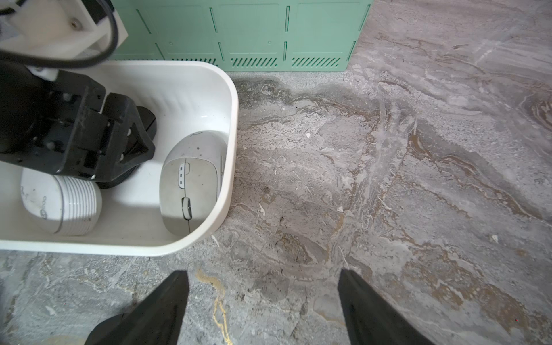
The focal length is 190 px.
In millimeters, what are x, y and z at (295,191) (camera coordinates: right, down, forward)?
(32, 21, 209)

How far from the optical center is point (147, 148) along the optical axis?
198 mm

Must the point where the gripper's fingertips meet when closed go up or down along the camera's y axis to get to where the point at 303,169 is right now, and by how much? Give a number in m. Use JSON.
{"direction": "up", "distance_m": 0.051}

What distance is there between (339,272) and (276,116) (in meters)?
0.17

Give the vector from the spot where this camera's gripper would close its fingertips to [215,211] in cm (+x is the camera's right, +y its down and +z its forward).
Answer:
(-4.1, -2.3, 4.5)

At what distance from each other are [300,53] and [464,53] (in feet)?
0.76

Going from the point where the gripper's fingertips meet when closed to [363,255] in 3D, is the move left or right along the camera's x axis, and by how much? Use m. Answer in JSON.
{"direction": "right", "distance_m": 0.089}

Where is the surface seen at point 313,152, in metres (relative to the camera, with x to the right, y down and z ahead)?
(0.056, -0.019, 0.224)

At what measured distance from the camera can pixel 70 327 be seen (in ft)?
0.57

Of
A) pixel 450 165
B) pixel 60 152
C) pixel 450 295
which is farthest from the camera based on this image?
pixel 450 165

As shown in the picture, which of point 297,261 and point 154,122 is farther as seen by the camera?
point 154,122

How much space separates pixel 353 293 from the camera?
83 millimetres

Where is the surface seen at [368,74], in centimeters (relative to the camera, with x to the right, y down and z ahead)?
(14.0, -12.0, 26.0)

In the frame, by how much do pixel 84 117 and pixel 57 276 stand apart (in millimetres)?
162

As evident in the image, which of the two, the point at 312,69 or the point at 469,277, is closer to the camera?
the point at 469,277

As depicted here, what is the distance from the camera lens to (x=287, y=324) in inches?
6.62

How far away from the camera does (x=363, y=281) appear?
8.7 centimetres

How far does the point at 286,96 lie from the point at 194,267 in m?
0.21

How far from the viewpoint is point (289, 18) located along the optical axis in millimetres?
206

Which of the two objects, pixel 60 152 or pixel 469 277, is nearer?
pixel 60 152

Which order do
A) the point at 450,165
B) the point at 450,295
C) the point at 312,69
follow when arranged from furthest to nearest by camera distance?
1. the point at 312,69
2. the point at 450,165
3. the point at 450,295

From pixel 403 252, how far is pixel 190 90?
27.0 cm

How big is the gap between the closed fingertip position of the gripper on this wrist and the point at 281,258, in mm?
97

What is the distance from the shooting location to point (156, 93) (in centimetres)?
22.7

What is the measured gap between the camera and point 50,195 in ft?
0.56

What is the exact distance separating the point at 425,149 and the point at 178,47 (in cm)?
31.8

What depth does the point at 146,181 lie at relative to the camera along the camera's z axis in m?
0.22
